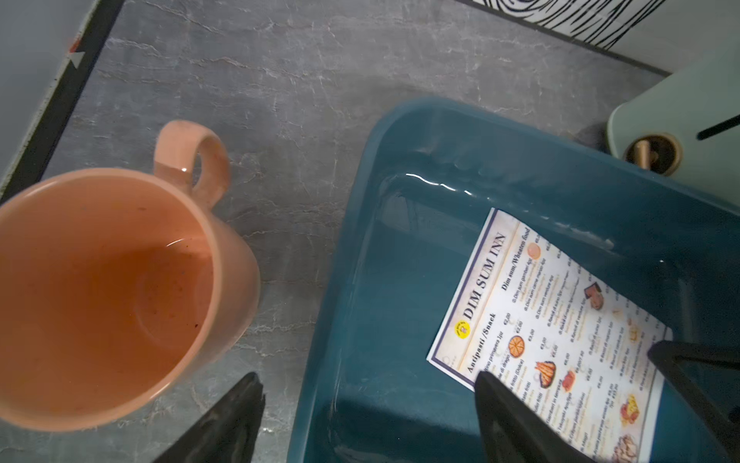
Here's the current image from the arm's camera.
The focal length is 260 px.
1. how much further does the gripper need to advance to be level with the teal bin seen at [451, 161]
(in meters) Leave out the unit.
0.145
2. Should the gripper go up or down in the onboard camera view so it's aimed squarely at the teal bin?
up
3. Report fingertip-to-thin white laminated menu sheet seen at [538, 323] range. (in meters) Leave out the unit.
0.190
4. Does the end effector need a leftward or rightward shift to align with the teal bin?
right
